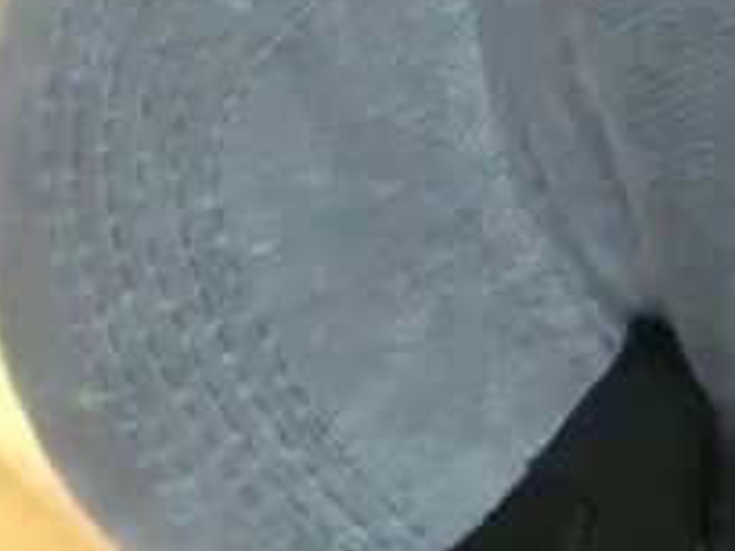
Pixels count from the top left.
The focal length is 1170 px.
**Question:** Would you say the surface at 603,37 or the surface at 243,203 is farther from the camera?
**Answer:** the surface at 243,203

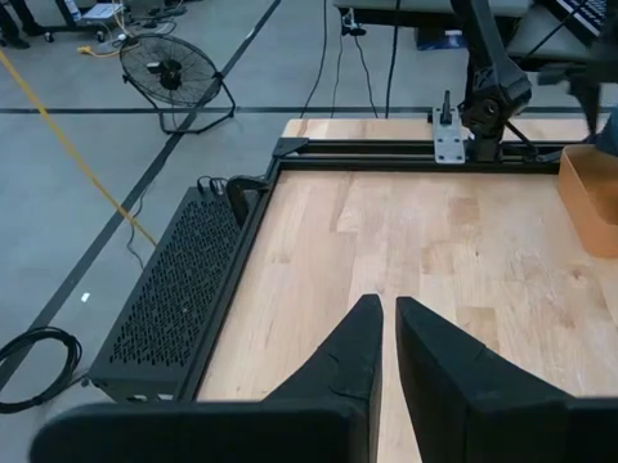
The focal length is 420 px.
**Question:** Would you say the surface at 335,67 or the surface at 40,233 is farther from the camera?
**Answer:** the surface at 335,67

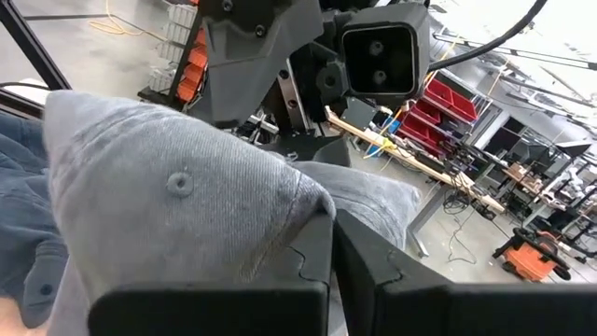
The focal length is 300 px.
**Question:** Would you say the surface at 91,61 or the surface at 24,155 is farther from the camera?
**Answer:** the surface at 91,61

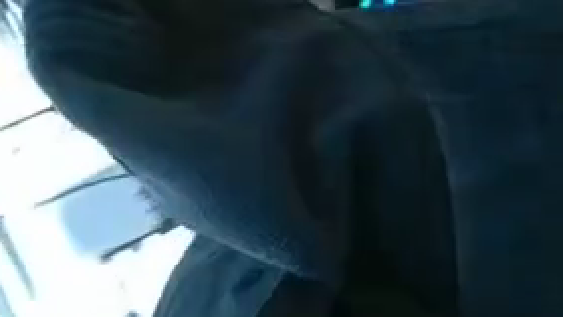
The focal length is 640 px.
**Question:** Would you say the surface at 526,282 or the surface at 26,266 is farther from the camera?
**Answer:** the surface at 26,266

